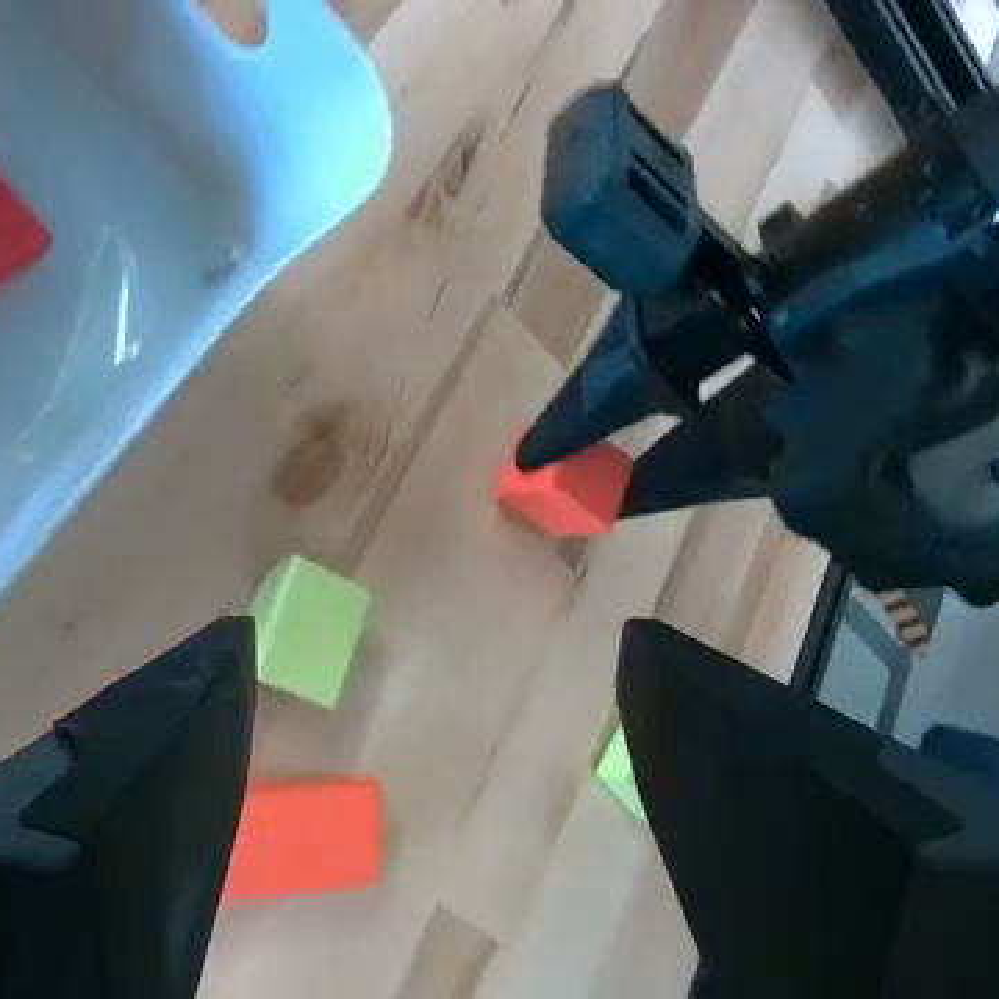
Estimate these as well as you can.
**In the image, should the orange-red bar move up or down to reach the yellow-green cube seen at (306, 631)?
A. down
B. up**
B

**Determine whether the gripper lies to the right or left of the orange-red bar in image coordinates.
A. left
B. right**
B

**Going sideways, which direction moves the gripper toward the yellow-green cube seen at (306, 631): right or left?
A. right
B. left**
B

